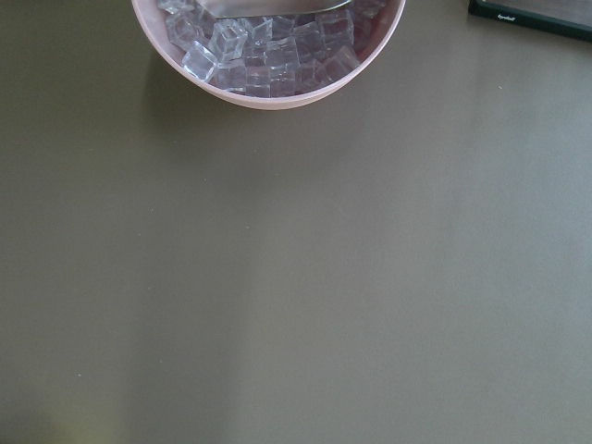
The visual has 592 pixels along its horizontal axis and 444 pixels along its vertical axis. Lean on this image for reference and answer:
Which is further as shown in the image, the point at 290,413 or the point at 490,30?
the point at 490,30

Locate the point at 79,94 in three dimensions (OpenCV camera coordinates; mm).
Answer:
(-198, -114, 387)

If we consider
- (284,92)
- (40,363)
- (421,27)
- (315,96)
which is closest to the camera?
(315,96)

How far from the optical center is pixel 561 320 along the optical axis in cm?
38.2

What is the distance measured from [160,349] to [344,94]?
0.280 meters

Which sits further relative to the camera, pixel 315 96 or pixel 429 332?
pixel 429 332

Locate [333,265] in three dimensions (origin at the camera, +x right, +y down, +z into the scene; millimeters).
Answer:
(32, 40, 381)

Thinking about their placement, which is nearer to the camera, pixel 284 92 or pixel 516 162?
pixel 284 92

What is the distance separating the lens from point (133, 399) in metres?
0.368

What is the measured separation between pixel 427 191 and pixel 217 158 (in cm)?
19.2

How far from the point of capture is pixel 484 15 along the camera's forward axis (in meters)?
0.399

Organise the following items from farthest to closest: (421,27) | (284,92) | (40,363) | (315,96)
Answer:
(421,27), (40,363), (284,92), (315,96)

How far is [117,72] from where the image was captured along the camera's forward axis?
0.389 metres

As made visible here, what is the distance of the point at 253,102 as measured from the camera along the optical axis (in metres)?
0.301

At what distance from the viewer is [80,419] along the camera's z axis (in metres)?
0.366

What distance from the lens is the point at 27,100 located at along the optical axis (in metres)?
0.385

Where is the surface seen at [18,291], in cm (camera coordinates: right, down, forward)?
(-24.3, 6.2, 37.3)

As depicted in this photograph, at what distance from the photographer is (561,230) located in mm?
389

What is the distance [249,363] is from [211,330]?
43 millimetres

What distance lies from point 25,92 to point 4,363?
0.789ft

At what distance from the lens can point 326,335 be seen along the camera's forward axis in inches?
14.82

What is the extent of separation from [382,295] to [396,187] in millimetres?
98

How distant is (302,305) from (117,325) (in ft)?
0.535
